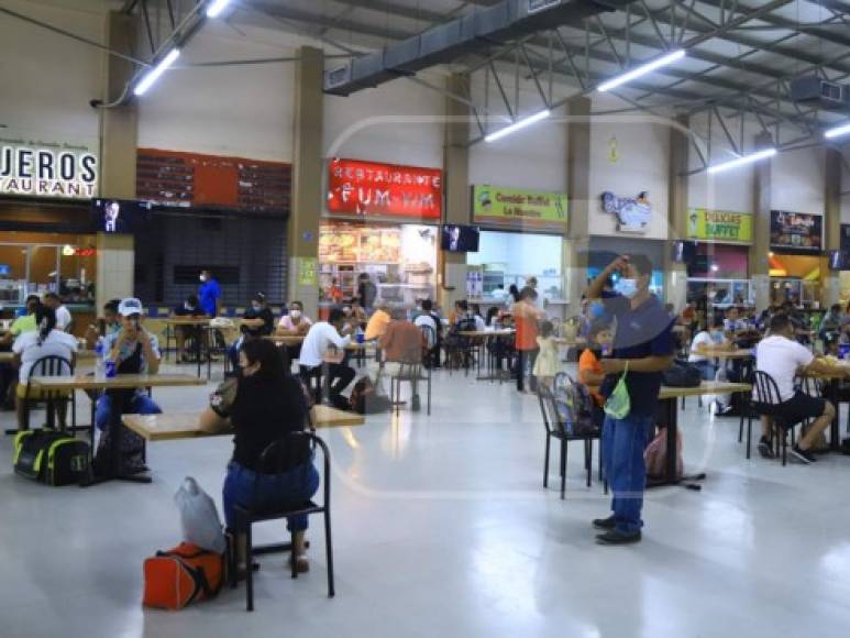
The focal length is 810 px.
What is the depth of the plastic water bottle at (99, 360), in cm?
635.2
